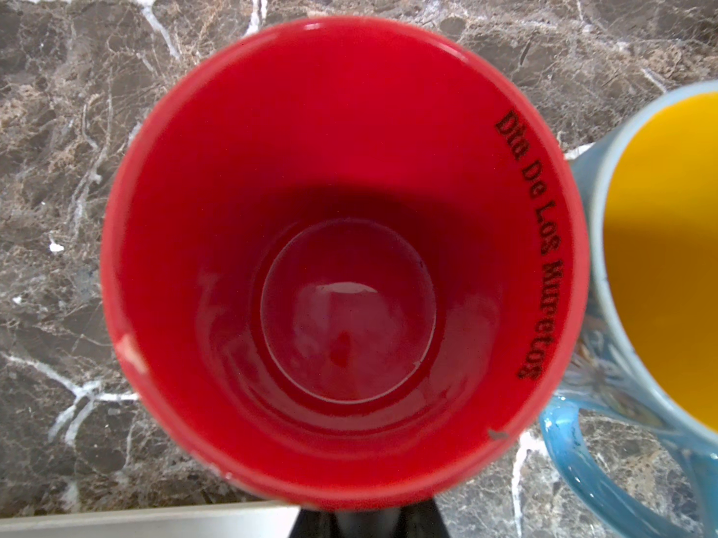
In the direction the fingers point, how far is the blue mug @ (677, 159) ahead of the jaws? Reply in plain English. The forward distance from the fingertips along the gripper's axis to the blue mug @ (677, 159) is 1.7 in.
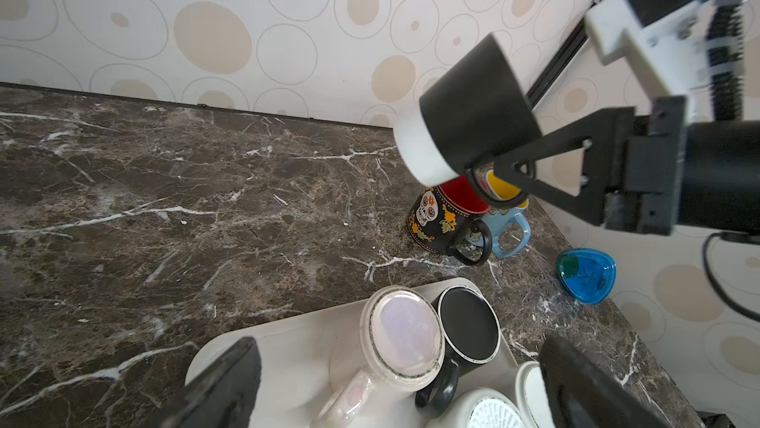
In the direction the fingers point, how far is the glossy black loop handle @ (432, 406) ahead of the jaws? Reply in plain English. The forward distance from the fingertips along the gripper's axis to the glossy black loop handle @ (432, 406) is 3.8 in.
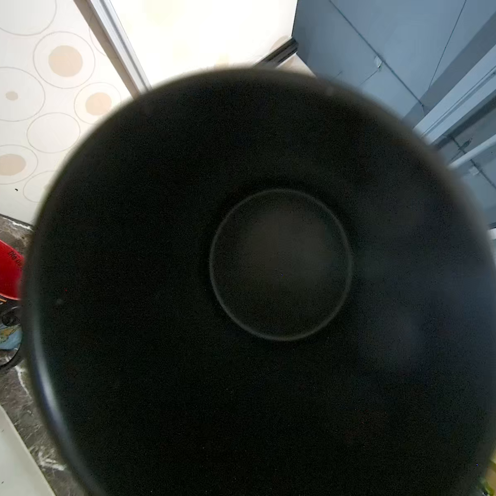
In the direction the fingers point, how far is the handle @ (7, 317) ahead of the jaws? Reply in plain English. The forward distance from the fingertips along the gripper's axis to the handle @ (7, 317) is 7.9 in.
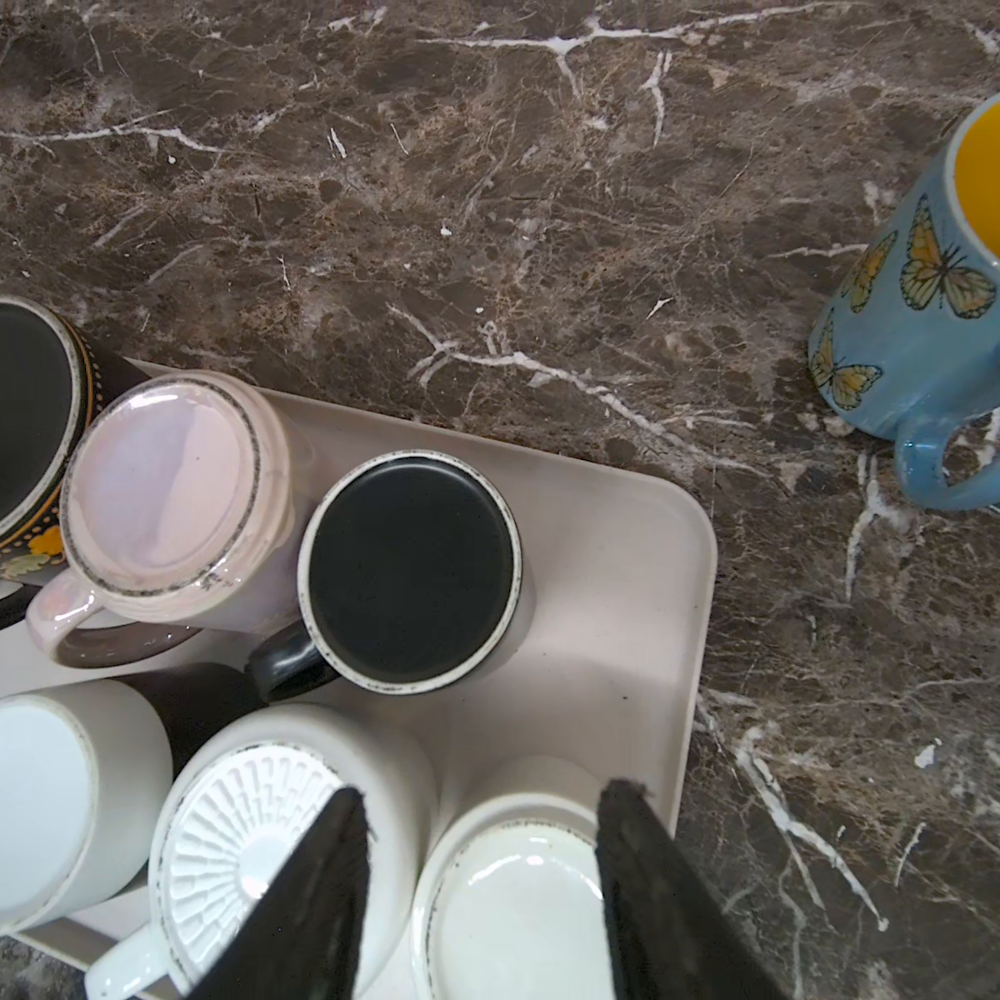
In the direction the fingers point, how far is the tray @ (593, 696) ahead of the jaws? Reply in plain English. The forward distance from the fingertips along the gripper's axis to the tray @ (593, 696) is 5.2 in.
